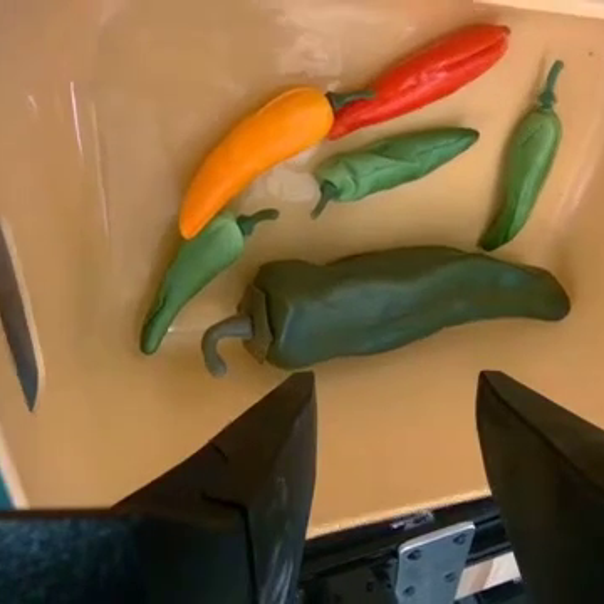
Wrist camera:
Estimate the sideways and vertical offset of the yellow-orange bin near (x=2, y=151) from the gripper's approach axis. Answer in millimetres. Shift 74 mm to the left and 47 mm up.
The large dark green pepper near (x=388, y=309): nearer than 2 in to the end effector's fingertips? No
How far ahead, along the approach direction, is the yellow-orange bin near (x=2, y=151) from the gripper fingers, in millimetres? Roughly 8 mm.
